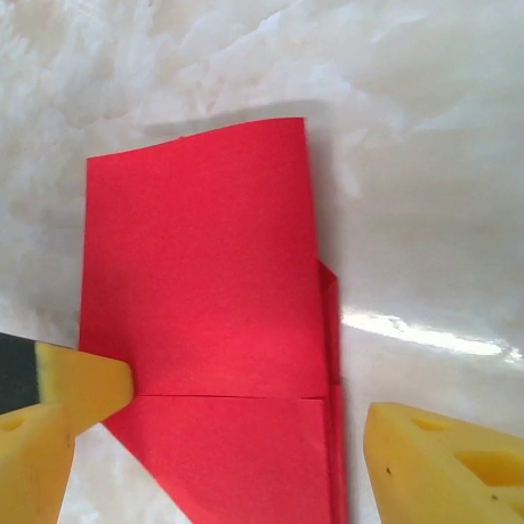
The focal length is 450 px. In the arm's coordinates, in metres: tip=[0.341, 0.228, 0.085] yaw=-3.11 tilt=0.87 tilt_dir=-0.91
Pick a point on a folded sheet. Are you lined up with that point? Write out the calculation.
Folded sheet: pixel (206, 274)
Spot straight below the gripper: (336, 397)
Gap right in the picture ≈ -0.042 m
Gap up in the picture ≈ 0.043 m
Picture right, in the arm's axes = (cos(yaw), sin(yaw)) = (cos(-3.11), sin(-3.11)) = (-1.000, -0.032)
Picture up, in the arm's axes = (-sin(yaw), cos(yaw)) = (0.032, -1.000)
Move = gap right × picture right + gap up × picture up = -0.042 × (-1.000, -0.032) + 0.043 × (0.032, -1.000) = (0.043, -0.042) m
Goal = tip + move = (0.341, 0.228) + (0.043, -0.042) = (0.384, 0.186) m
Length of the move = √(0.043² + (-0.042)²) = 0.060 m
Lined up (within 0.02 m)? 0.060 ≥ 0.02, so no
